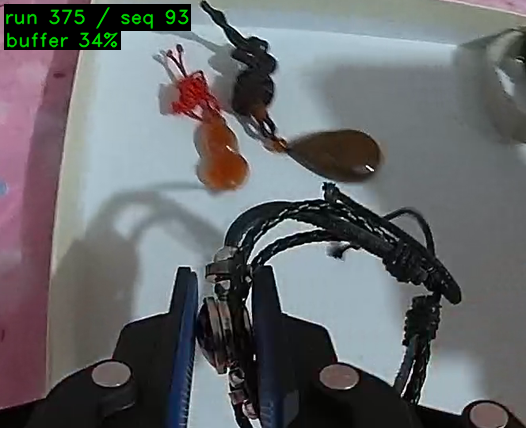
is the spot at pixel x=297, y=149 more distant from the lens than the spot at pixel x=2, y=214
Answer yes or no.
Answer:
Yes.
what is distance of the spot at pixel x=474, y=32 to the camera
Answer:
25.8 centimeters.
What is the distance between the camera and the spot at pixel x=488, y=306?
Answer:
20.6 centimeters.
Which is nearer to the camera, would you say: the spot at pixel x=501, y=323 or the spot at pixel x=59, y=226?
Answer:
The spot at pixel x=59, y=226.
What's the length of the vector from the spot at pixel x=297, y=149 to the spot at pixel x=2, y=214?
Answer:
12.9 centimeters.
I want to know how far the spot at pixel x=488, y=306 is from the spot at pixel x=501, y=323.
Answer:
1.1 centimeters.
